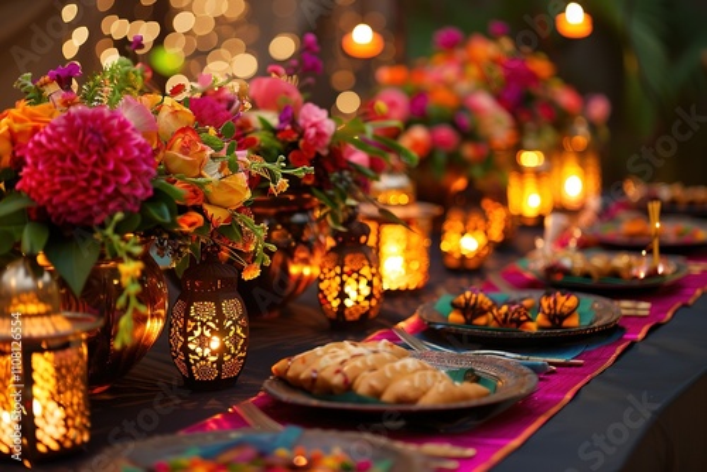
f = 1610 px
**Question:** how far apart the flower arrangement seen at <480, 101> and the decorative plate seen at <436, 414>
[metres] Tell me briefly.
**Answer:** roughly 1.5 m

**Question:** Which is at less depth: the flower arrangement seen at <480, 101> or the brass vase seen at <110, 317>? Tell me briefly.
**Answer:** The brass vase.

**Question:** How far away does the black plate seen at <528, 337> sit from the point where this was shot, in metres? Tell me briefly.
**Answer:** Around 1.9 m.

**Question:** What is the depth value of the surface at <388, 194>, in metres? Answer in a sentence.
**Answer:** I'd estimate 2.7 m.

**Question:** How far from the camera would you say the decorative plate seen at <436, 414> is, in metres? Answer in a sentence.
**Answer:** The decorative plate seen at <436, 414> sits about 1.6 m away.

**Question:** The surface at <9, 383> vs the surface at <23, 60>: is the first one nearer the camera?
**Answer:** yes

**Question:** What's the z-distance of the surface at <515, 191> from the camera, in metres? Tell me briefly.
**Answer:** Around 3.3 m.

